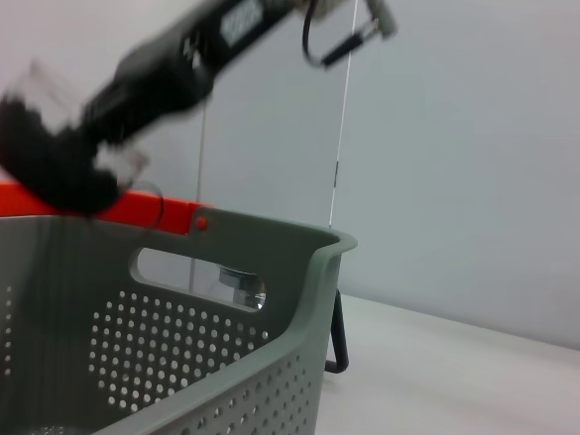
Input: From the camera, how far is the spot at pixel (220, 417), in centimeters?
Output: 23.2cm.
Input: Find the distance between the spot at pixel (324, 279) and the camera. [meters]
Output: 0.288m.
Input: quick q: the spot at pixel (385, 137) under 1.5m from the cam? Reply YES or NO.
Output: YES.
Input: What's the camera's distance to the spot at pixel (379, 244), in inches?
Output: 38.0in.
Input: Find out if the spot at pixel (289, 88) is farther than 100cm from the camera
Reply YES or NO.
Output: NO.
